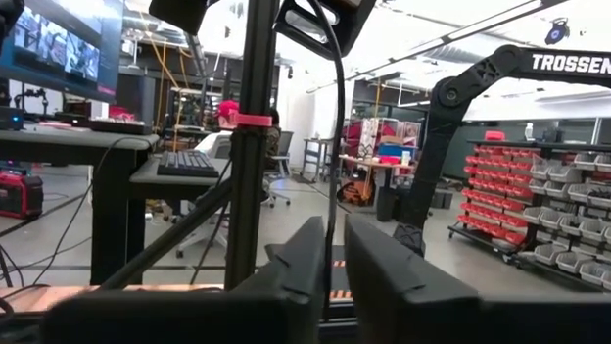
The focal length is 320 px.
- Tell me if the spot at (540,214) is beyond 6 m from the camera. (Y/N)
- N
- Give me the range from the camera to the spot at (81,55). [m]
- The depth is 0.956 m.
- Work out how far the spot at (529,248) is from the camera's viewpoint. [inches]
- 117.8 in or so.
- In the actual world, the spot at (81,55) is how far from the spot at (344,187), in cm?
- About 423.0 cm, straight-line.
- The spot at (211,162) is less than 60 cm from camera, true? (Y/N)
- N
